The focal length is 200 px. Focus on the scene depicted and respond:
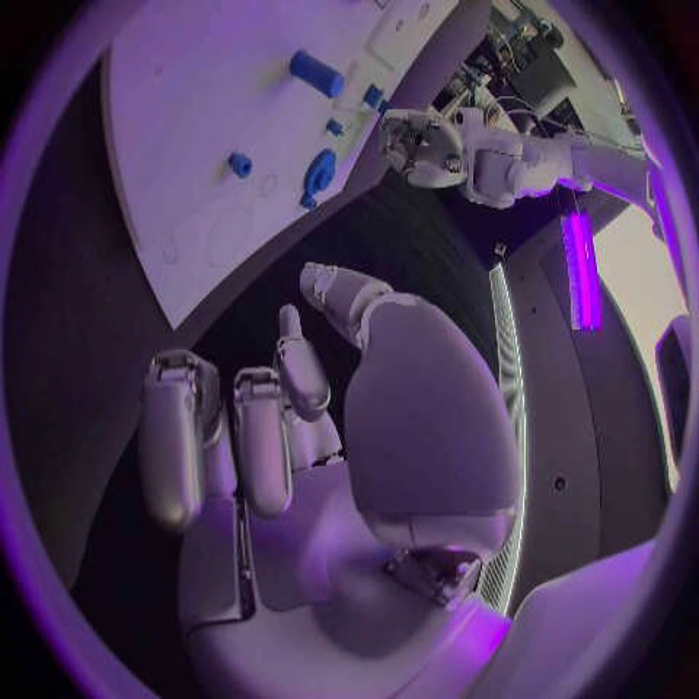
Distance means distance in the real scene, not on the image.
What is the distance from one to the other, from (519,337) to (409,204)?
4.866 feet

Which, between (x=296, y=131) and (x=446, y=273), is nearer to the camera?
(x=296, y=131)

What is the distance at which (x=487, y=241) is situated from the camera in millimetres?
2161

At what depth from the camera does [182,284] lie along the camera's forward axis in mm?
146

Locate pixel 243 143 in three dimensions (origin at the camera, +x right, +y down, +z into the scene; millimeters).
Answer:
(-73, -121, 104)

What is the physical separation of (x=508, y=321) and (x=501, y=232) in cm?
121.4

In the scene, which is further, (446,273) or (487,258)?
(487,258)

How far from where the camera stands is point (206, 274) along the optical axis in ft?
0.57

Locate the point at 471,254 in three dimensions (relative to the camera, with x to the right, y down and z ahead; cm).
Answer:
(165.6, -98.4, 211.6)

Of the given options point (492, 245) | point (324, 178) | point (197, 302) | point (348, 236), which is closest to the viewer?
point (197, 302)

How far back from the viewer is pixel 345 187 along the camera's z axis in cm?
41.2

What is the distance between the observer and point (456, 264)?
5.603ft

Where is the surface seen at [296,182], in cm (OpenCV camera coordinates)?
(-6.0, -17.3, 21.8)

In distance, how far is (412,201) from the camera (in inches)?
65.21

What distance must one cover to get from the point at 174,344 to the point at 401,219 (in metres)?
1.60

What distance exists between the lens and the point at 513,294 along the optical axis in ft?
5.88

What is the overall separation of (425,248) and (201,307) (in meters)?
1.63

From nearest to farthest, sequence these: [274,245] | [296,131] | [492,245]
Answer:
[296,131], [274,245], [492,245]

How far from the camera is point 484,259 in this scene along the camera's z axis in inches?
88.78

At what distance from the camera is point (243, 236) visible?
0.20 m

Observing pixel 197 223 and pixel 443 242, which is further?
pixel 443 242

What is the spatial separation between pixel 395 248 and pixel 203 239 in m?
1.26

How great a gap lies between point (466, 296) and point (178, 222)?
6.552ft
